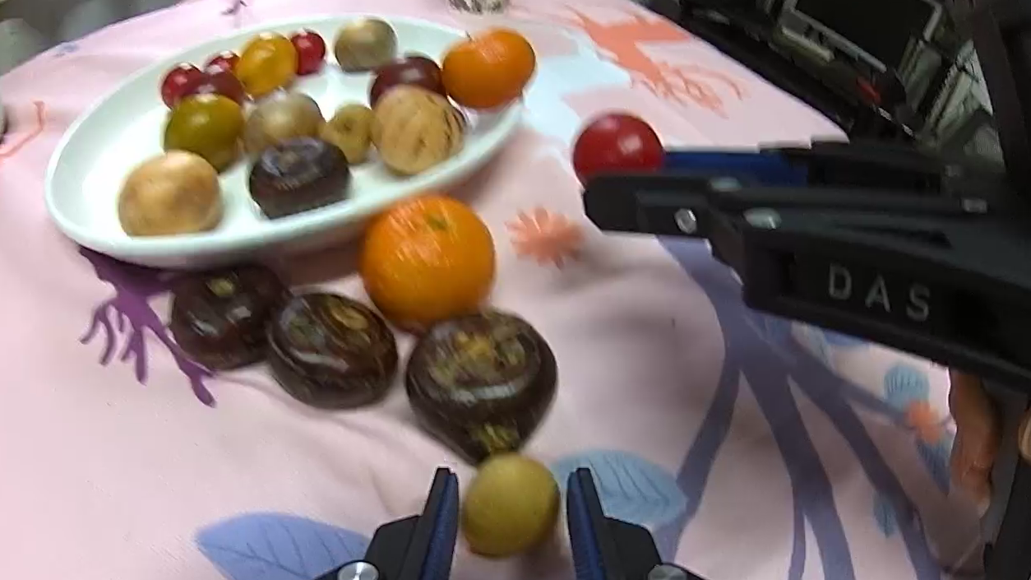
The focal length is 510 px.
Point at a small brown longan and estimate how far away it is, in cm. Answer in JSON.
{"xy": [510, 503], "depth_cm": 12.2}
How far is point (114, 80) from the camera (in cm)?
26.6
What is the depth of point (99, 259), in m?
0.16
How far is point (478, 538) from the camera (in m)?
0.13
